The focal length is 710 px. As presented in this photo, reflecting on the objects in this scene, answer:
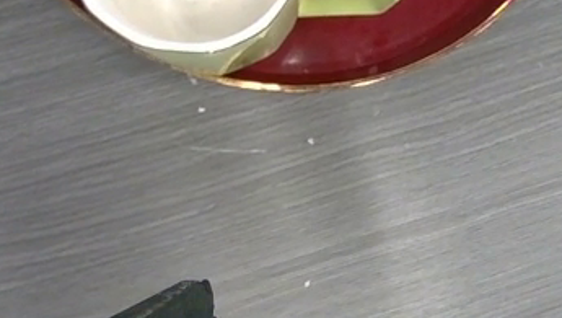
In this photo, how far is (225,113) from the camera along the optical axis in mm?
368

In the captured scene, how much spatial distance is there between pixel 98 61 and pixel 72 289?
112 millimetres

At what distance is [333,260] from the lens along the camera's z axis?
0.37 metres

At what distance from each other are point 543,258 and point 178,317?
28.0 cm

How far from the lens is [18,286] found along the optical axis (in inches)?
14.57

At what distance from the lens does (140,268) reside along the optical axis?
1.209 ft

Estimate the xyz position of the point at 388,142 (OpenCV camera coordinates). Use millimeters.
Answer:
(57, -8, 366)

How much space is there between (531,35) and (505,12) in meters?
0.02

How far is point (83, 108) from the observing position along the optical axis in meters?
0.37

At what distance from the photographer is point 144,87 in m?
0.37

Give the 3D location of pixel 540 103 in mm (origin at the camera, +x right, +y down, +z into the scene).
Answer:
(139, -31, 364)

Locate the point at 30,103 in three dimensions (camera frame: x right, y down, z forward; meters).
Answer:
(-0.116, -0.025, 0.370)

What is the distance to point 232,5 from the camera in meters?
0.27

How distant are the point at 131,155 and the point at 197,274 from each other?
2.64 inches

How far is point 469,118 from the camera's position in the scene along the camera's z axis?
36.5 cm

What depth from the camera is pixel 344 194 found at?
0.37 meters

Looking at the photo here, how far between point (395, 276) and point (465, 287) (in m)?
0.04

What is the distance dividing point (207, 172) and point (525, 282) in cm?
17.7
